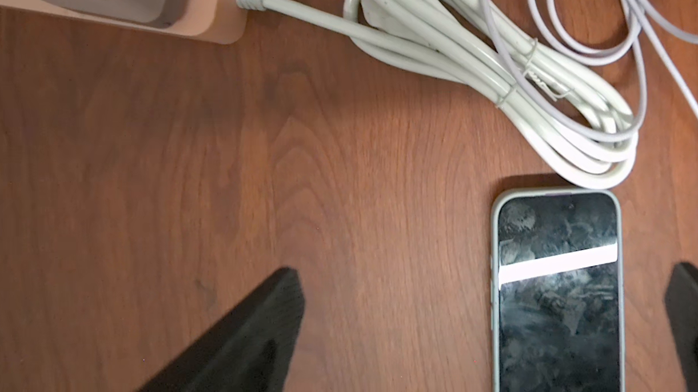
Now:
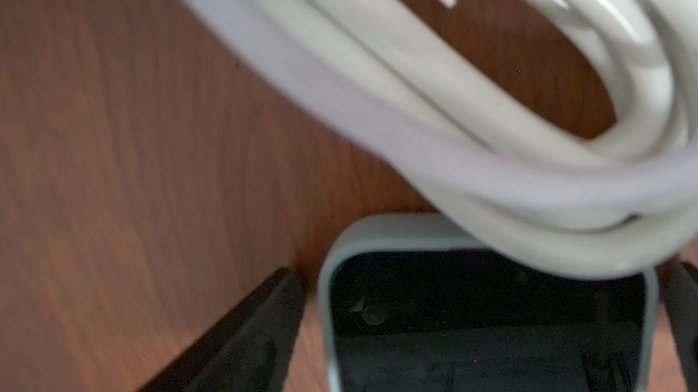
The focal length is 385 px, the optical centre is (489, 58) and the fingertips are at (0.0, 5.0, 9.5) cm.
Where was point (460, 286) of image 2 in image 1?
[549, 212]
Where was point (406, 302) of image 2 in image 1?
[527, 219]
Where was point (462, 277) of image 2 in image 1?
[549, 207]
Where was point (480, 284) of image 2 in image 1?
[556, 210]
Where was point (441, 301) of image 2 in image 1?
[541, 217]
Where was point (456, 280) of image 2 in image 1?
[547, 209]
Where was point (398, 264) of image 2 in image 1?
[525, 202]
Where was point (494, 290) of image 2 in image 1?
[560, 212]
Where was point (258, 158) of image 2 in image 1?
[463, 167]
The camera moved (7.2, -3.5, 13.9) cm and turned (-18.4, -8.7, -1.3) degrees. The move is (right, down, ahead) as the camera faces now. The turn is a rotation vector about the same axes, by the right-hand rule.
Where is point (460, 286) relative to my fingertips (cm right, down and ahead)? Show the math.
Same point in image 1: (549, 212)
Lens distortion: small
With the camera's turn undone = (549, 212) rotated by (18.4, 8.7, 1.3) degrees = (603, 85)
Shift in y = 85 − 286 = -201 px
Pixels from centre = 85 − 58 = 27 px
Depth = (focal length × move down − pixels from centre × move ahead) / shift = (385 × (-3.5) − 27 × 13.9) / (-201) = (-1347.5 − 375.3) / (-201) = -1722.8 / (-201) = 8.6 cm
Right of the camera ≈ -0.6 cm
Down from the camera ≈ 4.7 cm
Offset = (right, down, depth) − fingertips = (-0.6, 4.7, 8.6) − (0.0, 5.0, 9.5) = (-0.6, -0.3, -0.9) cm
Between the fingers? yes
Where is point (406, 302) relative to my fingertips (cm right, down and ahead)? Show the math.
Same point in image 1: (527, 219)
Lens distortion: small
With the camera's turn undone = (527, 219) rotated by (18.4, 8.7, 1.3) degrees = (580, 90)
Shift in y = 90 − 302 = -212 px
Pixels from centre = 90 − 58 = 32 px
Depth = (focal length × move down − pixels from centre × move ahead) / shift = (385 × (-3.5) − 32 × 13.9) / (-212) = (-1347.5 − 444.8) / (-212) = -1792.3 / (-212) = 8.5 cm
Right of the camera ≈ -1.8 cm
Down from the camera ≈ 5.0 cm
Offset = (right, down, depth) − fingertips = (-1.8, 5.0, 8.5) − (0.0, 5.0, 9.5) = (-1.8, 0.0, -1.0) cm
Between the fingers? yes
